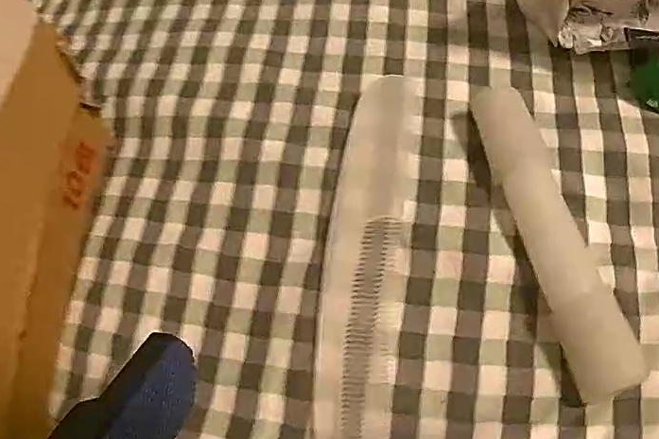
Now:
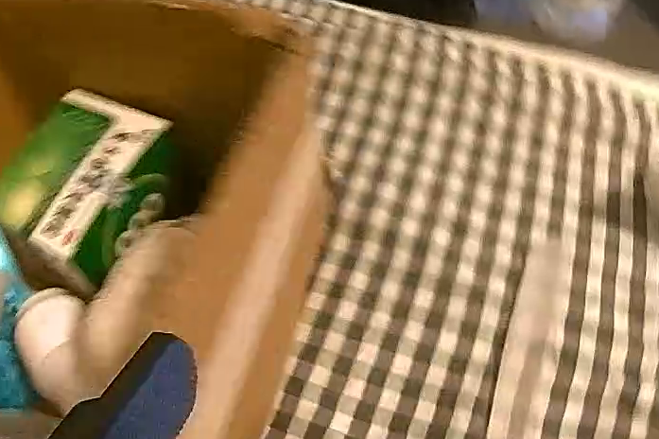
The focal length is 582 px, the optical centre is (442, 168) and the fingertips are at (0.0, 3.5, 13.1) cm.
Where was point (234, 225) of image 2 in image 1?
out of view
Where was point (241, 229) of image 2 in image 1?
out of view
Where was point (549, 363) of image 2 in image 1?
[398, 251]
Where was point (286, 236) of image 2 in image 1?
out of view
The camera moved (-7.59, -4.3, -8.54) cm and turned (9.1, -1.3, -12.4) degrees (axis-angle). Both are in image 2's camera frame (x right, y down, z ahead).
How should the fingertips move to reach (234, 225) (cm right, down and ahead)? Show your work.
Same point in image 1: out of view, so can't triangulate
Estimated depth ~ 17.2 cm
Right of the camera ~ -6.4 cm
Down from the camera ~ 1.8 cm
From the fingertips = (right, down, depth) - fingertips = (-6.4, 1.8, 17.2) - (0.0, 3.5, 13.1) = (-6.4, -1.7, 4.1) cm
If I closed now, would that point be between the fingertips? no
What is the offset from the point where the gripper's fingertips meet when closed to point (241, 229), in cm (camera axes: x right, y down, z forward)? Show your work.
Same point in image 1: out of view, so can't triangulate
Estimated depth ~ 17.6 cm
Right of the camera ~ -6.4 cm
Down from the camera ~ 1.9 cm
From the fingertips = (right, down, depth) - fingertips = (-6.4, 1.9, 17.6) - (0.0, 3.5, 13.1) = (-6.4, -1.6, 4.5) cm
If I closed now, would that point be between the fingertips? no
